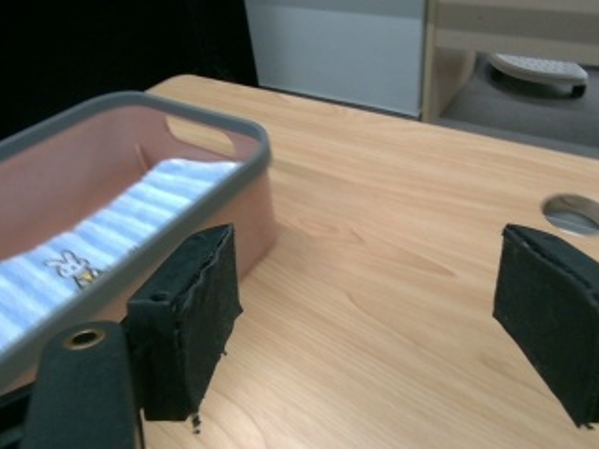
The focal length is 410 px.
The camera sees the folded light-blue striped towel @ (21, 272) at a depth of 28.7 cm.
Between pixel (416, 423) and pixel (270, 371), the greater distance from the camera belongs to pixel (270, 371).
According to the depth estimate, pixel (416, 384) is 22.3 cm from the camera.
